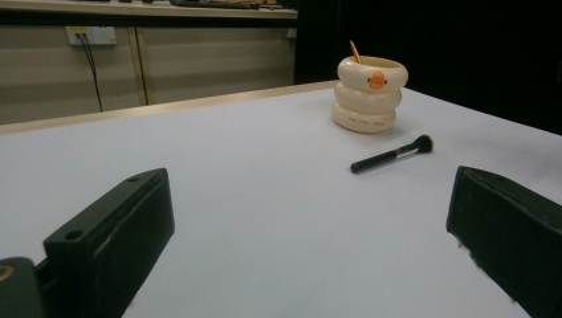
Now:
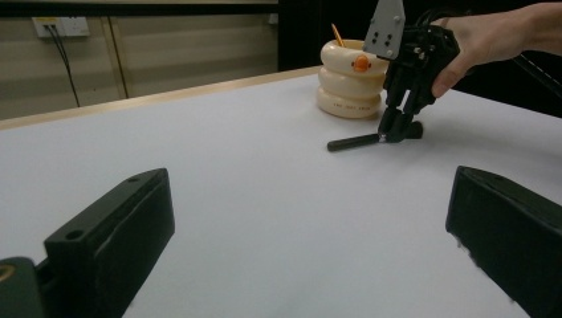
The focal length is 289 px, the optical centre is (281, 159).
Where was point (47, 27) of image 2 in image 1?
[78, 35]
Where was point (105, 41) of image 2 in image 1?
[130, 50]
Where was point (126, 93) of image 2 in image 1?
[146, 100]
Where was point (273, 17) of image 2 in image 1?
[292, 32]
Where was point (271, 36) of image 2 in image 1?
[288, 50]
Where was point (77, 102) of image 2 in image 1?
[100, 107]
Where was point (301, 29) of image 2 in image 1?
[319, 44]
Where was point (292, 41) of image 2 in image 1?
[309, 55]
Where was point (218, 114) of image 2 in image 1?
[235, 123]
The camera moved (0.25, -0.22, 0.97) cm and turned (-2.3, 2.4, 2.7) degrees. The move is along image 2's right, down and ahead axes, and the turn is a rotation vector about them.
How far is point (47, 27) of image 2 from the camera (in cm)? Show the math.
Match in image 1: (78, 35)
Lens distortion: small
With the camera's turn undone = (78, 35) rotated by (2.3, -2.4, -2.7) degrees = (49, 27)
Shift in x = 49 − 47 = 2 px, too small to triangulate
Depth by eye ≈ 110.0 cm
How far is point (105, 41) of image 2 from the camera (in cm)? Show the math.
Match in image 1: (130, 50)
Lens distortion: small
With the camera's turn undone = (130, 50) rotated by (2.3, -2.4, -2.7) degrees = (106, 42)
Shift in x = 106 − 105 = 1 px, too small to triangulate
Depth by eye ≈ 126.6 cm
